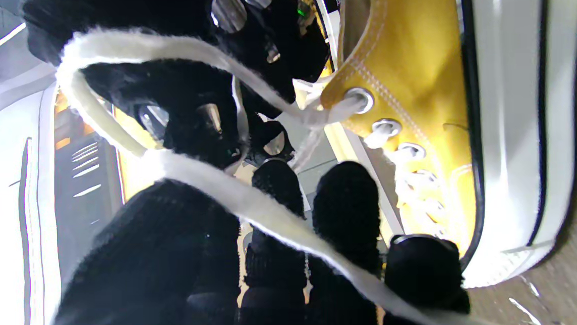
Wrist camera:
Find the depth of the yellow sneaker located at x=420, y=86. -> 9.8 centimetres.
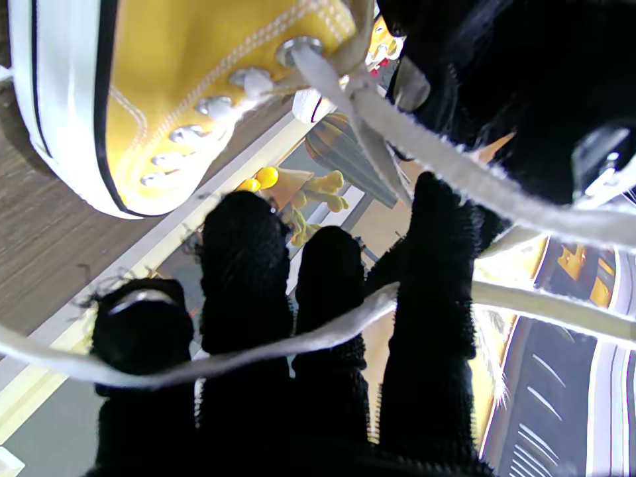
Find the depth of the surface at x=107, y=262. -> 37.5 centimetres.
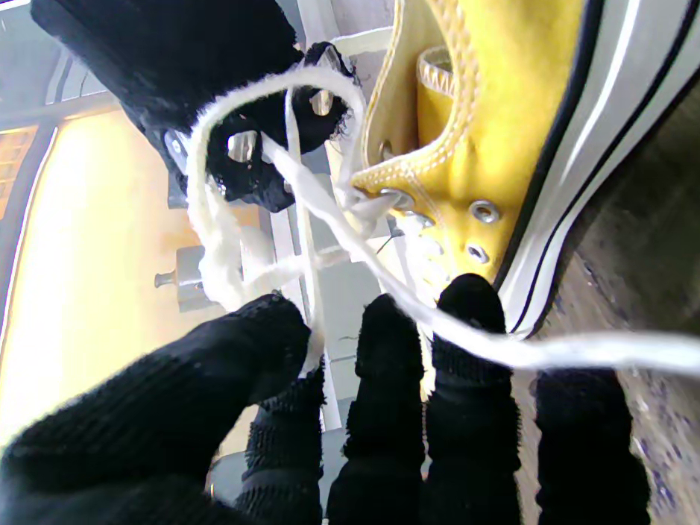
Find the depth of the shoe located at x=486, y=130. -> 9.3 centimetres.
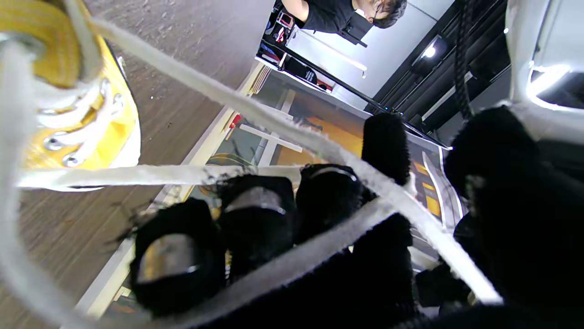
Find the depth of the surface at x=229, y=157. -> 60.5 centimetres.
